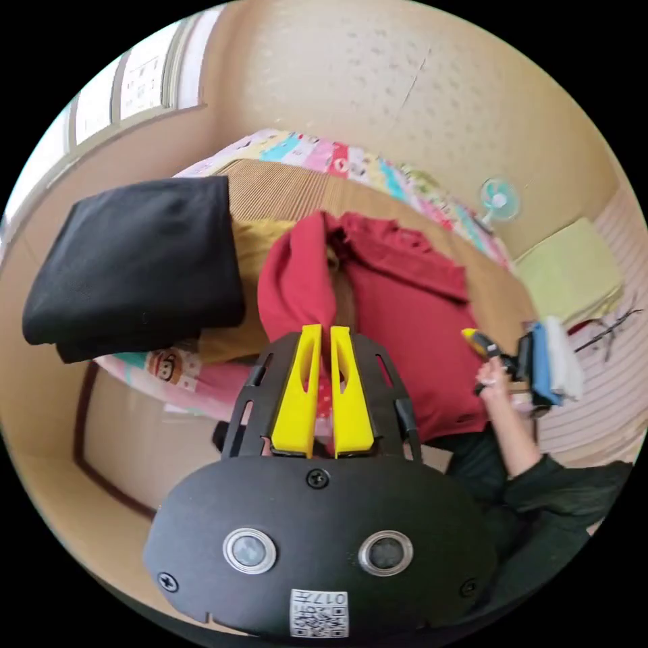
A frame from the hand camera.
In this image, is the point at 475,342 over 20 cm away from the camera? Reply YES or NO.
YES.
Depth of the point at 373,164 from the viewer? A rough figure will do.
Somewhere near 95 cm.
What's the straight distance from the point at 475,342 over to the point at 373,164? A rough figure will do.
Straight line: 125 cm.
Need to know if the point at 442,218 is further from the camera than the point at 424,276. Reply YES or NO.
YES.
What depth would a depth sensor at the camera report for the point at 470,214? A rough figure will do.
That's 114 cm.
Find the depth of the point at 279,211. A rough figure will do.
The camera is 47 cm from the point at 279,211.
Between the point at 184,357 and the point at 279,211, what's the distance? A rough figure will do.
About 45 cm.
